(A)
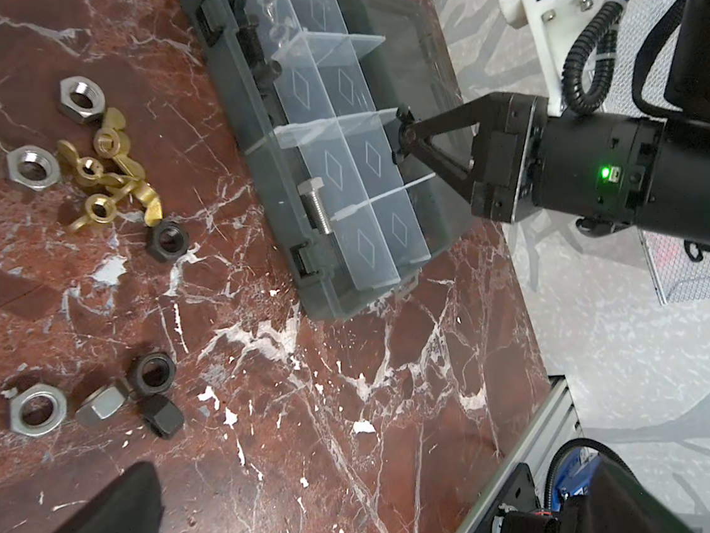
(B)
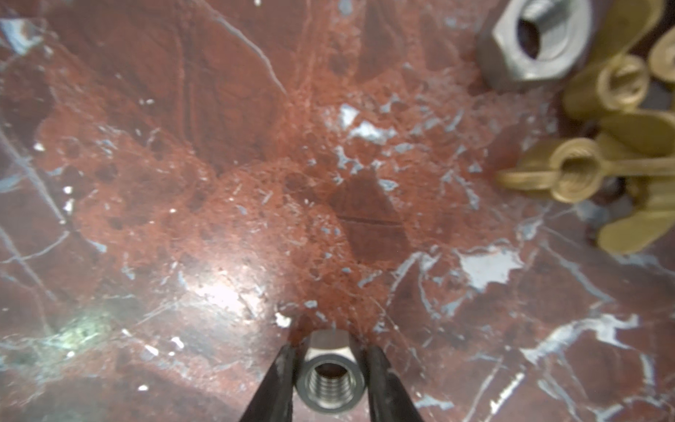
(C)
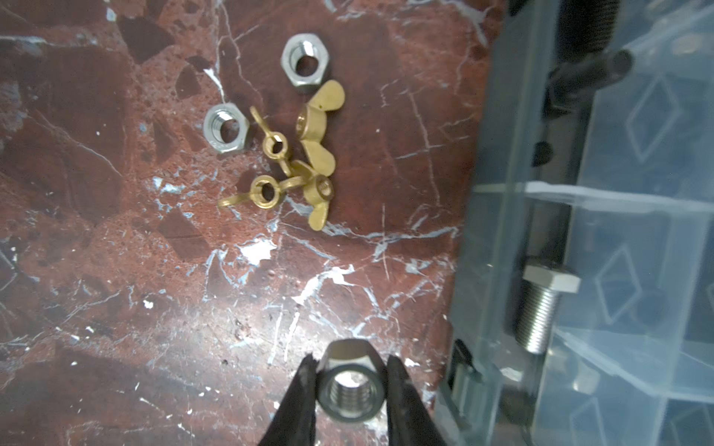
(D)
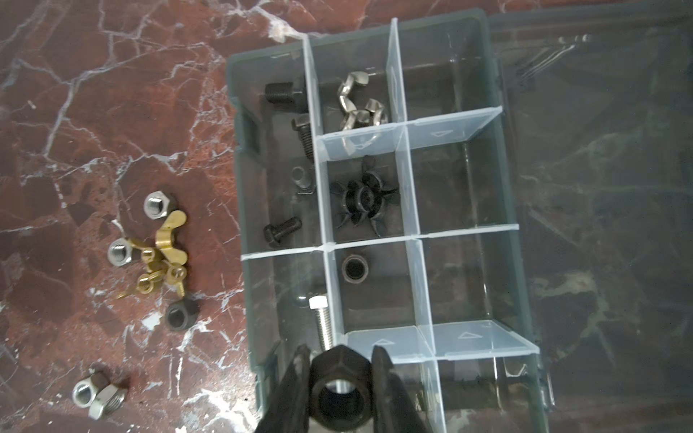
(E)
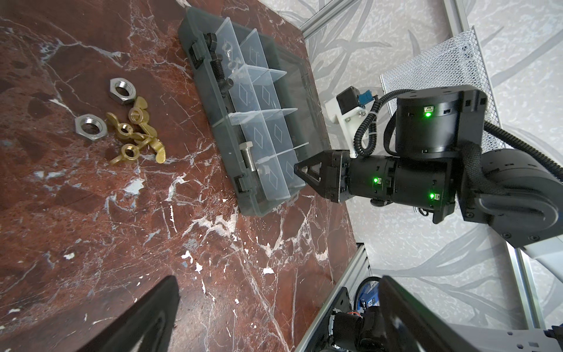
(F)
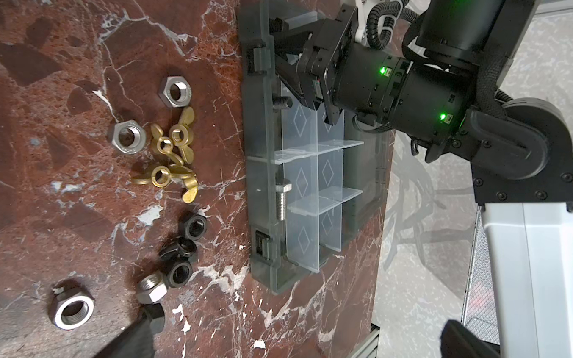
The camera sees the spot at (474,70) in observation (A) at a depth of 70 centimeters.
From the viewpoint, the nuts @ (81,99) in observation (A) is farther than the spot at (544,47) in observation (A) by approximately 6 centimeters.
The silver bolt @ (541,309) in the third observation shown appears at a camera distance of 14 centimeters.
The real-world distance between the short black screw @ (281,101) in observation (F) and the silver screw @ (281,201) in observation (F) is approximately 11 centimeters.
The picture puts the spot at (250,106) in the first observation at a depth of 33 centimeters.
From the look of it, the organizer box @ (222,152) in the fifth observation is 32 centimeters from the camera.
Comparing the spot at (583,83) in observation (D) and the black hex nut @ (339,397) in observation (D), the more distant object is the spot at (583,83) in observation (D).
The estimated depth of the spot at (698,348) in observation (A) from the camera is 58 centimeters.
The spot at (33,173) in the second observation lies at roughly 8 centimeters from the camera.
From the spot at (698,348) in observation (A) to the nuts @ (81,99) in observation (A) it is 76 centimeters.
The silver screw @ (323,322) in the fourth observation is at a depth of 20 centimeters.
